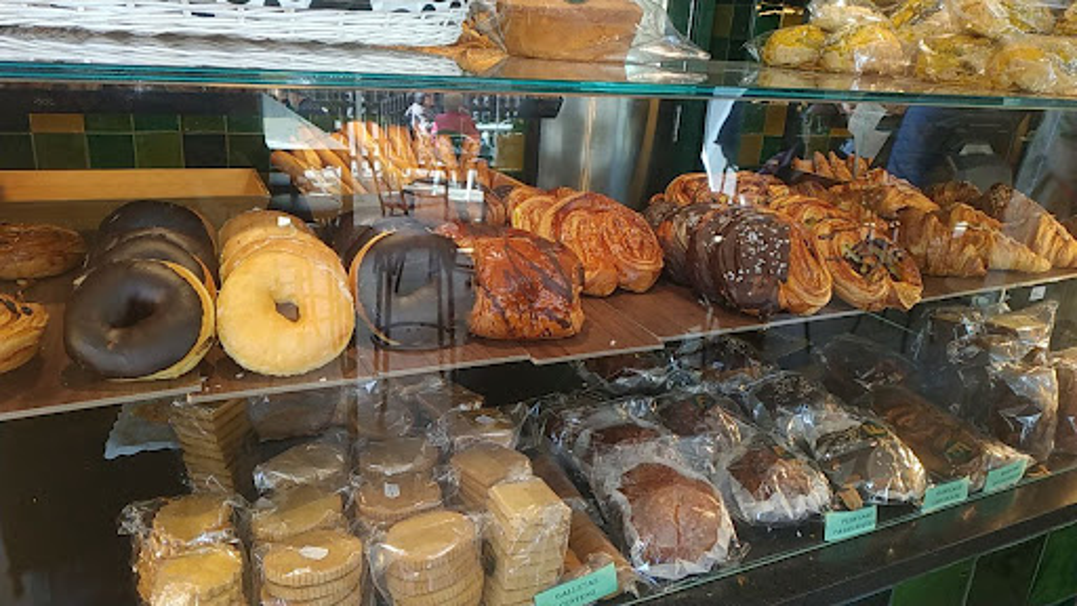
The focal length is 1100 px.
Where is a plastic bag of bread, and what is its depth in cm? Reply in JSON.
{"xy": [941, 438], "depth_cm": 103.7}
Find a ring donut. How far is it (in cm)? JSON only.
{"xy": [139, 320], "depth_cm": 71.5}
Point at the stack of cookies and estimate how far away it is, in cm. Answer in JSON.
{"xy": [213, 442], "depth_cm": 90.6}
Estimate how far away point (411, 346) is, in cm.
80.1
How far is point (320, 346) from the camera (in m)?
0.760
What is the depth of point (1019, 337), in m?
1.142
